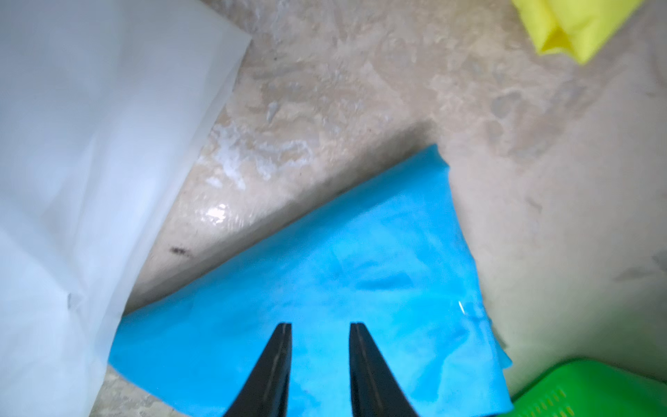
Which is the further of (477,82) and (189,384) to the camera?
(189,384)

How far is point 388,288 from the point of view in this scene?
0.140m

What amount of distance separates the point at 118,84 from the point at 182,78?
24mm

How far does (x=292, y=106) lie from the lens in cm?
10.8

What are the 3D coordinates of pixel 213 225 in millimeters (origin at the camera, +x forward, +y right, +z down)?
(129, -63, 11)

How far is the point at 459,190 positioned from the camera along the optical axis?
5.41 inches

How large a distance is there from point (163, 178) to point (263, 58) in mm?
72

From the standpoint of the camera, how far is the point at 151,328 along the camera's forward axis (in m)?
0.135

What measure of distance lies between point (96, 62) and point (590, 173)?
0.257 m

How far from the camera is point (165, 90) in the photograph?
0.096m

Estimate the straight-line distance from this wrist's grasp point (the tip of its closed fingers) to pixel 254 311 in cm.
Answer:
5.8

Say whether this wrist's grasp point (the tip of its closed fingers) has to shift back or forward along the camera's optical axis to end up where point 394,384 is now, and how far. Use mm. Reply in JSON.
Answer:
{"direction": "back", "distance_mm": 30}

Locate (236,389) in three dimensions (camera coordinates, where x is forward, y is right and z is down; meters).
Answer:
(0.158, -0.061, 0.118)

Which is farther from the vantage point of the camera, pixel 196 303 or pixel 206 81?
pixel 196 303

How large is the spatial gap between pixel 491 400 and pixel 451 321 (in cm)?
10.2

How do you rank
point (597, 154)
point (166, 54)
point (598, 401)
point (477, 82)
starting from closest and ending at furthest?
point (166, 54) → point (477, 82) → point (597, 154) → point (598, 401)

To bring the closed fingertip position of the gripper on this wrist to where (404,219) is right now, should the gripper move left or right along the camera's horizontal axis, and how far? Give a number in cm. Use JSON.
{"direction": "right", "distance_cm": 4.1}

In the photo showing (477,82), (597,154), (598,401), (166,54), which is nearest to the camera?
(166,54)

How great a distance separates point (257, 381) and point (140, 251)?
0.109m

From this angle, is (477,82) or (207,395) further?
(207,395)

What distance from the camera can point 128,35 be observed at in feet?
0.277

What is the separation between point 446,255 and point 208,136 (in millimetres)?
141

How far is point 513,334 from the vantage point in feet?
0.679

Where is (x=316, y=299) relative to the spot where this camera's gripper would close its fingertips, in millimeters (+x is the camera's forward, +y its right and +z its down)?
(42, -6, 2)

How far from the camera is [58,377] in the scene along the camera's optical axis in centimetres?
16.5

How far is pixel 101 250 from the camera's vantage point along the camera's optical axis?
0.126m

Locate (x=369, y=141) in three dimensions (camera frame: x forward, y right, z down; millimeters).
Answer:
(119, 21, -30)
